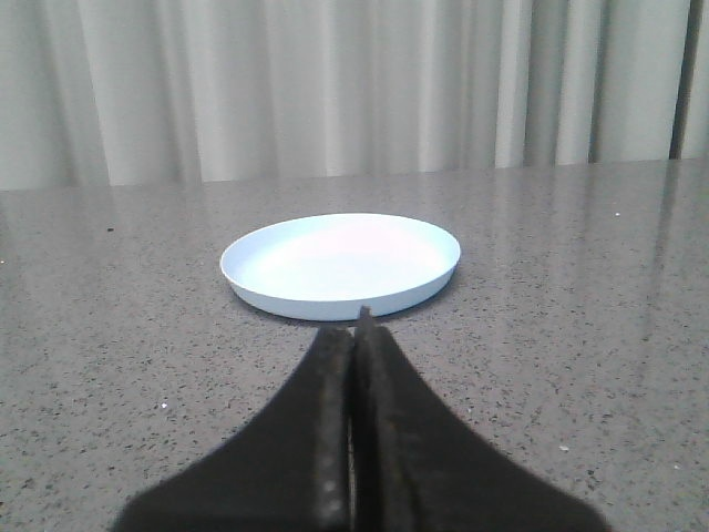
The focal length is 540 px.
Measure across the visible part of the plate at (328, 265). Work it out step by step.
True size ≈ 17.4 cm
Edge pixels: (224, 274), (458, 259)
Apparent size = √((458 − 224)² + (274 − 259)²) = 234 px
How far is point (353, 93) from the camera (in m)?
0.73
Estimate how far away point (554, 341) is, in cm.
32.0
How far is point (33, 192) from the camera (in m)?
0.75
